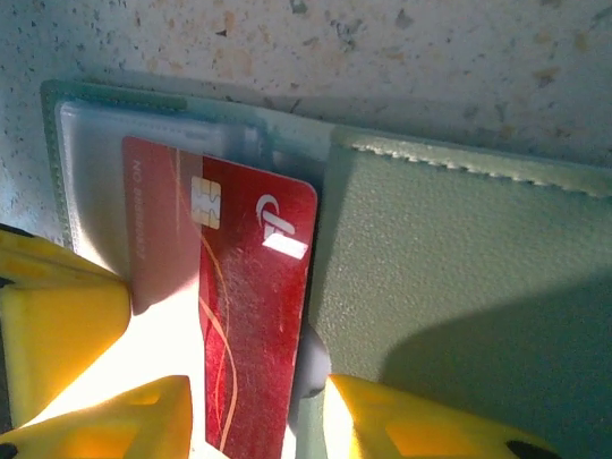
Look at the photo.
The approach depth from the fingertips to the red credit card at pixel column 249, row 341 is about 1.7 cm.
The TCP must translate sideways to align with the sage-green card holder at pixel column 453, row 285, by 3.4 cm right.
